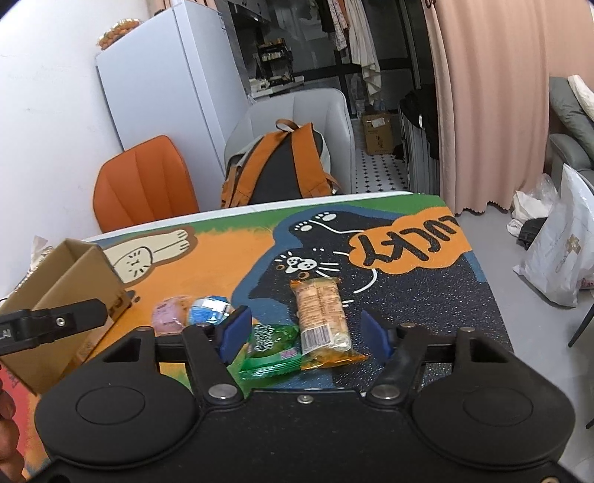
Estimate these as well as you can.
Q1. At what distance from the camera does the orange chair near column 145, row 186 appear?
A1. 1036 mm

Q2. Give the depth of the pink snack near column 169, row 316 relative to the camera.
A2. 262 mm

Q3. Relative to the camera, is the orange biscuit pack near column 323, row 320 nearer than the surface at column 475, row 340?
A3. no

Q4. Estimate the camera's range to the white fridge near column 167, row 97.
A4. 934 mm

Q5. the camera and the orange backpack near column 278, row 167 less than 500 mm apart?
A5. no

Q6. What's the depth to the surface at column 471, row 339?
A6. 76 mm

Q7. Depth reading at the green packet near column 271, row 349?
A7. 198 mm

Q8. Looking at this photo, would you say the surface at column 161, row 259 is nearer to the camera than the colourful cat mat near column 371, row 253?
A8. no

